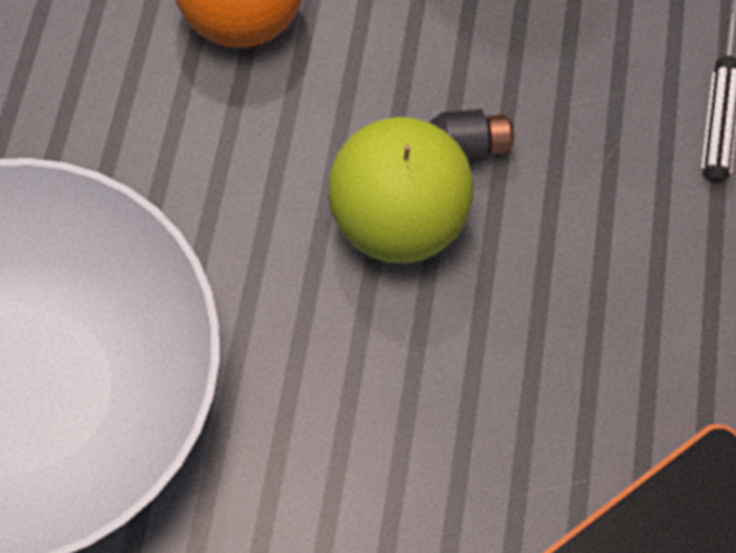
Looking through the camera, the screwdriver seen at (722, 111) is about 0.59 meters away.
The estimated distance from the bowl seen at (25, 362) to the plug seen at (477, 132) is 0.23 meters.
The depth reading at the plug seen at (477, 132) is 0.57 meters.
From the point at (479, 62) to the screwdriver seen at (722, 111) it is 0.12 meters.
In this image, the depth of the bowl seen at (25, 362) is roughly 0.53 meters.
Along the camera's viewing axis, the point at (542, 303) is 0.56 meters out.
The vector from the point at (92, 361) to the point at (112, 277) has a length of 0.04 meters.
